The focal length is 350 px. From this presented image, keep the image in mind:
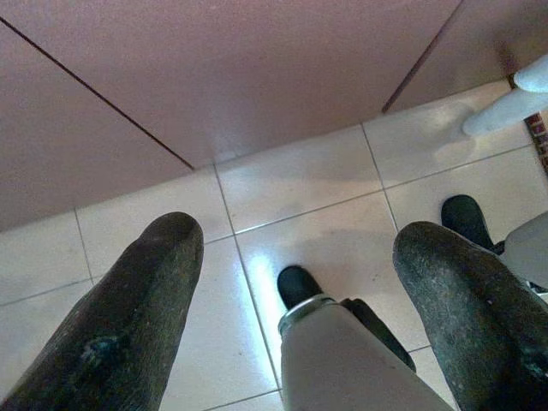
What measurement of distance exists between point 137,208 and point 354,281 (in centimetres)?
43.8

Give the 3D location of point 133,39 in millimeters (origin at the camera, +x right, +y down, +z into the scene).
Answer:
(-104, -120, 251)

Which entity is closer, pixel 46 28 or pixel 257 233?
pixel 46 28

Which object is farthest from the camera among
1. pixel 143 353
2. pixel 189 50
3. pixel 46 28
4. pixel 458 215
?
pixel 458 215

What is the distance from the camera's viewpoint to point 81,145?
1.319 ft

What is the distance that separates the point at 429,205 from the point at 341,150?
0.646ft

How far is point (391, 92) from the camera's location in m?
0.531

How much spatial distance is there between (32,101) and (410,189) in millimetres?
591

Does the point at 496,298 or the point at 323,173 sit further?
the point at 323,173

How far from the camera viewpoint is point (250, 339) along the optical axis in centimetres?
64.9

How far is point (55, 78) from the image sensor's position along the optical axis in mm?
269

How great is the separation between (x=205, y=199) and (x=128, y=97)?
353 millimetres

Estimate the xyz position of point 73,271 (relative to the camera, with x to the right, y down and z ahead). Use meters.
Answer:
(-0.392, 0.131, 0.668)

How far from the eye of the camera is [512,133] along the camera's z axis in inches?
25.90

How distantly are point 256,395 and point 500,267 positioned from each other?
0.668 metres

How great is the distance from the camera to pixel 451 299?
76 mm

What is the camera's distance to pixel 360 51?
0.368 m

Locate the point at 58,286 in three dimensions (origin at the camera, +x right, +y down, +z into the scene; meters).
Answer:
(-0.421, 0.160, 0.668)

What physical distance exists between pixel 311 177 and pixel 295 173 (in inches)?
1.21

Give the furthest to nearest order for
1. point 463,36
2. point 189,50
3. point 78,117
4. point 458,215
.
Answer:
point 458,215, point 463,36, point 78,117, point 189,50

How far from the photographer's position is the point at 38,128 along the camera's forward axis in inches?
13.21

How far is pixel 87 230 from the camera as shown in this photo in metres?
0.674

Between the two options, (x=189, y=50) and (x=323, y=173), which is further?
(x=323, y=173)
